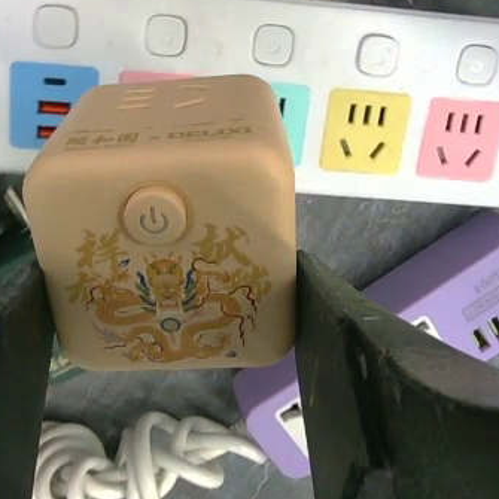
For someone facing the camera, would it be right to tell them the white power strip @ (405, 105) is on their left compared to the beige cube plug? Answer: Yes.
With x increasing rightward in the image, would sorting the list [the white power strip, the beige cube plug] by descending x leave it unchanged? Answer: Yes.
Sorting items by how far they are from the camera, farthest first, does the beige cube plug come after the white power strip? Answer: Yes.
If the picture loses rows of pixels from its top, does the white power strip outlast the beige cube plug? Answer: No.
If depth keying removed only the more distant of the white power strip and the beige cube plug, would the beige cube plug stay in the picture? Answer: Yes.
Going from the bottom of the image toward the top, which do you get to later: the beige cube plug or the white power strip? Answer: The white power strip.
